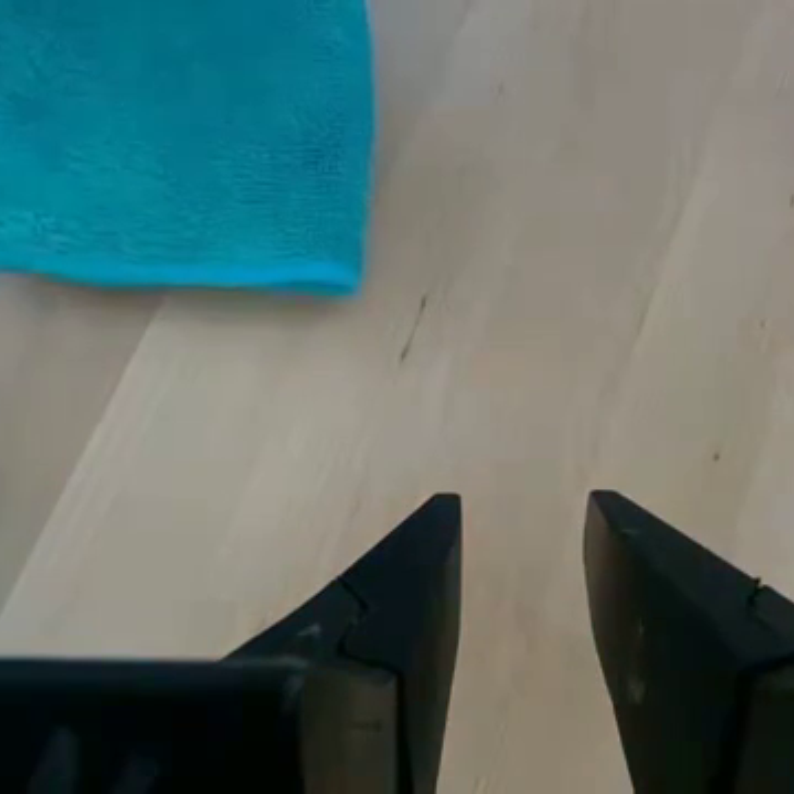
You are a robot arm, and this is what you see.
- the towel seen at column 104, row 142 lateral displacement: Left by 12 centimeters
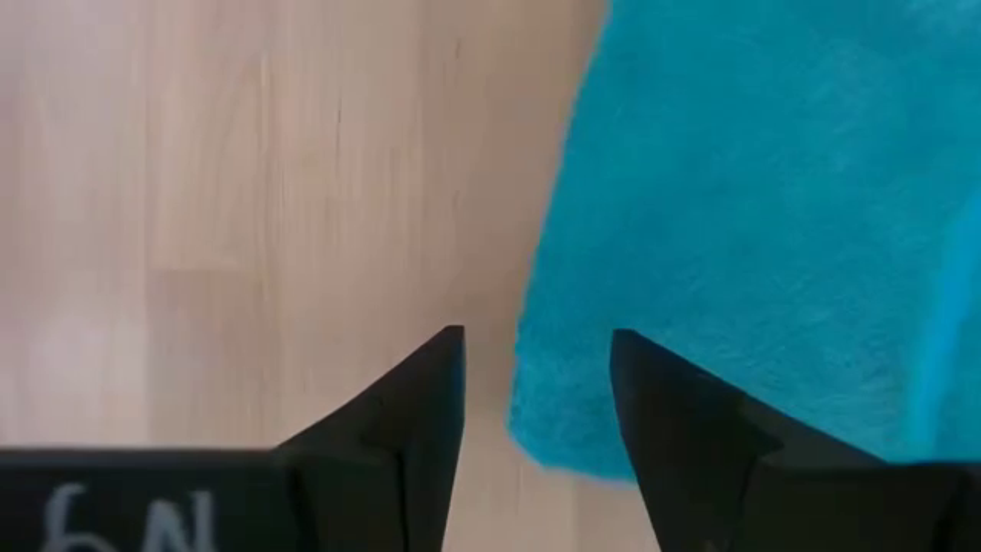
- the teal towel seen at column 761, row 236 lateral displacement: Right by 7 centimeters
